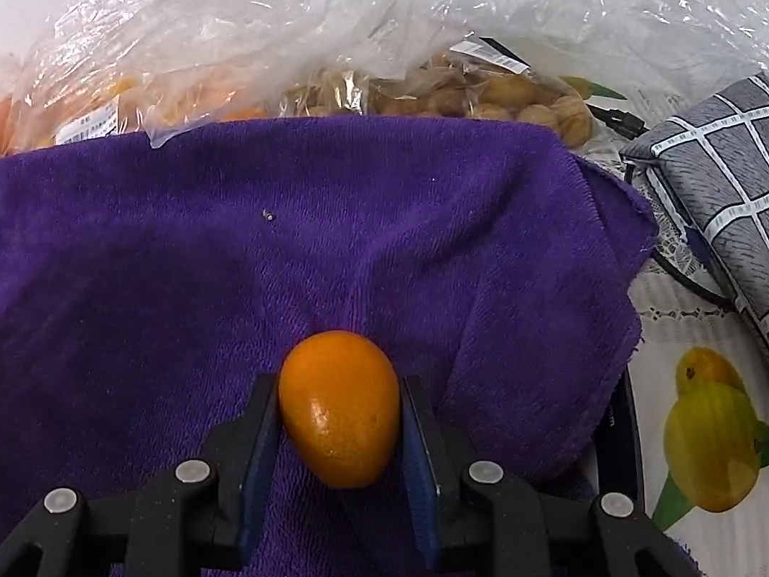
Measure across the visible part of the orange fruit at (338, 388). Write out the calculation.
Real span ≈ 4.0 cm
Opposite edges: (338, 330), (338, 488)
Apparent span = 488 - 330 = 158 px
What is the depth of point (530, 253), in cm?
14.0
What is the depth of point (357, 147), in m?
0.169
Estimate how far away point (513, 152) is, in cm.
15.2
